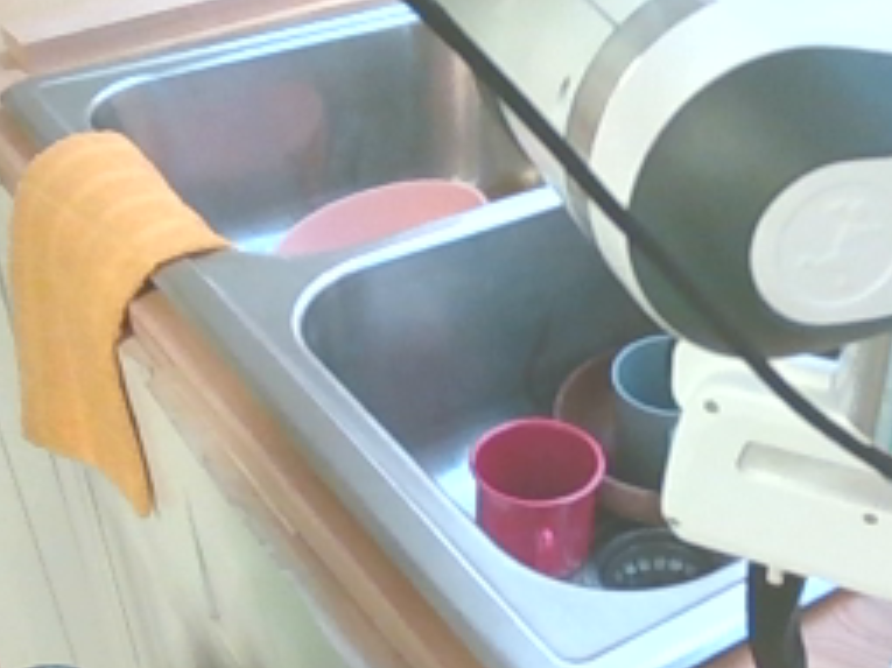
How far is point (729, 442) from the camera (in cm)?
47.7
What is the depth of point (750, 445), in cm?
47.7
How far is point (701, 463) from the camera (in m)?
0.487
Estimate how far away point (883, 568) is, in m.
0.475
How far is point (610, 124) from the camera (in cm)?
34.1
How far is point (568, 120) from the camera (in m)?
0.364
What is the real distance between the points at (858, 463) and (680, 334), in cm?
13.6
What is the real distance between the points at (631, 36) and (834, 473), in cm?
18.3
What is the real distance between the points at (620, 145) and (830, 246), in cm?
5.7
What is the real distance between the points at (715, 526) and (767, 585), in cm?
3.4
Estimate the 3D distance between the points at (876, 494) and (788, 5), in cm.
19.2
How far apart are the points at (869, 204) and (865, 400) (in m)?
0.111
